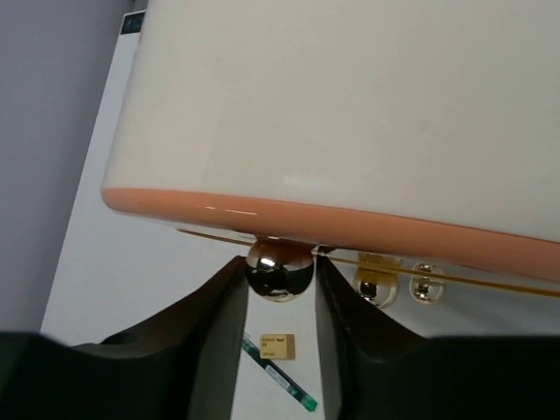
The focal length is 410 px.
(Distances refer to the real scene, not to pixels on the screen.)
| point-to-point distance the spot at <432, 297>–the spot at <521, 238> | 188 millimetres |
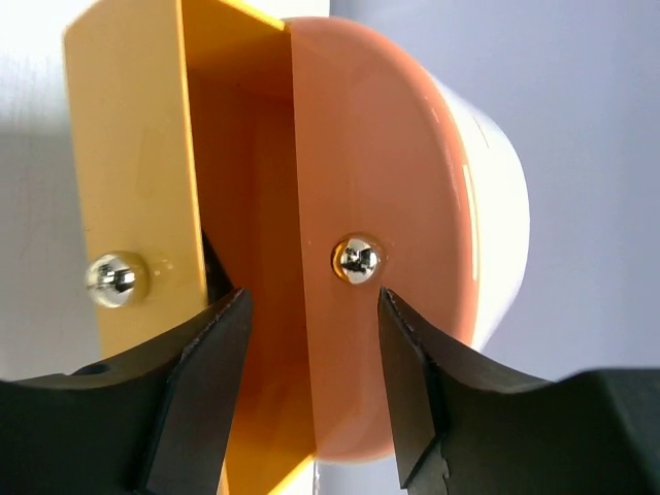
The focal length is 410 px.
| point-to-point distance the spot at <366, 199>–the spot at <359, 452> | 120 millimetres |
